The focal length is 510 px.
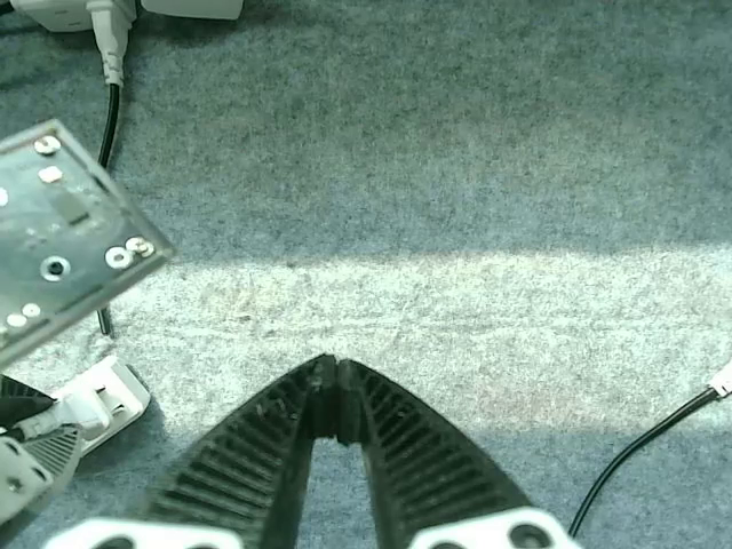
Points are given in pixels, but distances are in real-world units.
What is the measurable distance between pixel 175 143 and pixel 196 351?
10.9 centimetres

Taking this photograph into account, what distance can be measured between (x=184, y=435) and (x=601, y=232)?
23.1 cm

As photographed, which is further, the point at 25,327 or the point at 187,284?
the point at 187,284

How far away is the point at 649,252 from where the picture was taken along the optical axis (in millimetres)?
267

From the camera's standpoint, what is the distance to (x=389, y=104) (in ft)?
0.906

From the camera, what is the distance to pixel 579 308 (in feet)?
0.859

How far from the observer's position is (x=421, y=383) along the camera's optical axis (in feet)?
0.835

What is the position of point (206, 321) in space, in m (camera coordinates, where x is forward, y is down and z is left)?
(0.257, 0.023, 0.086)

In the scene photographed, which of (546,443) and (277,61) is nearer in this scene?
(546,443)

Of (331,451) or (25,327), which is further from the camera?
(331,451)

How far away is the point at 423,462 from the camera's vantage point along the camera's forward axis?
92mm

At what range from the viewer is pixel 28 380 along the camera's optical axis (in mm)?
250

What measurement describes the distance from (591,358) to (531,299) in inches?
1.64

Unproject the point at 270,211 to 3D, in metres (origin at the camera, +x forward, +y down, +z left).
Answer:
(0.266, -0.033, 0.056)

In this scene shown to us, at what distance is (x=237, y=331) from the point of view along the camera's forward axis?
0.257 meters

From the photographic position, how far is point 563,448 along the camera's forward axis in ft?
0.826

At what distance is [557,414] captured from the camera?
0.254m

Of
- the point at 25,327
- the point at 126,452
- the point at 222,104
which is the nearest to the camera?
the point at 25,327

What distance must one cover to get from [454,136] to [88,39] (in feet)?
0.668

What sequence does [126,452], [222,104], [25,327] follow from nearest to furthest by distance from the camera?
[25,327], [126,452], [222,104]

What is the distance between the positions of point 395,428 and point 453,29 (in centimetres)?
24.8

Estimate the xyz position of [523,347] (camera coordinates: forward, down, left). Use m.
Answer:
(0.258, 0.036, -0.072)

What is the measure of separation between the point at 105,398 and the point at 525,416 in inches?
7.84
